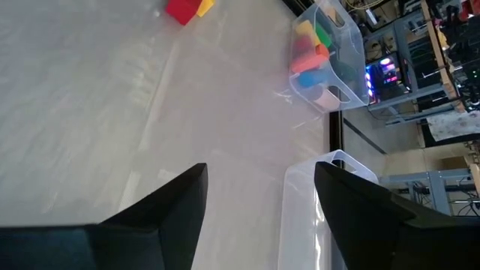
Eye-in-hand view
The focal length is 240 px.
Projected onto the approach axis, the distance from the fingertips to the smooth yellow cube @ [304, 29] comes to 39.6 centimeters.
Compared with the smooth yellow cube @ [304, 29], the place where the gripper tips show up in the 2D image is lower.
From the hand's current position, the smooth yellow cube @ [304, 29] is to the right.
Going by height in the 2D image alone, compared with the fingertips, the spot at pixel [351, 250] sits lower.
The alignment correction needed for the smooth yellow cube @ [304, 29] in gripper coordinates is 11.1 centimeters to the right and 8.2 centimeters up.
